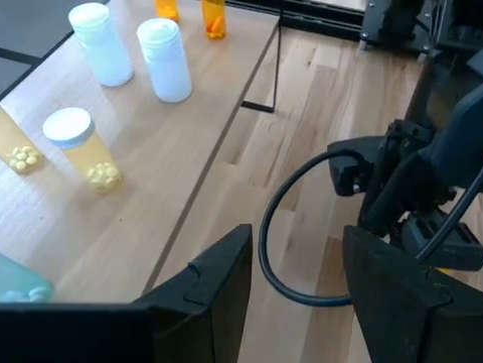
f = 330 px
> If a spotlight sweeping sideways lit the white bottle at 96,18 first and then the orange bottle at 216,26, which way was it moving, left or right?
right
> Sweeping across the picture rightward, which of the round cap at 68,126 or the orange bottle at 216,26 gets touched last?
the orange bottle
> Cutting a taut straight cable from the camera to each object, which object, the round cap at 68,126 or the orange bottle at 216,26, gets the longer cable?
the orange bottle
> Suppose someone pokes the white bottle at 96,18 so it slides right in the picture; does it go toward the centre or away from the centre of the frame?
toward the centre
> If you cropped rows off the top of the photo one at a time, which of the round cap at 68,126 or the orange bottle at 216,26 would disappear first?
the orange bottle
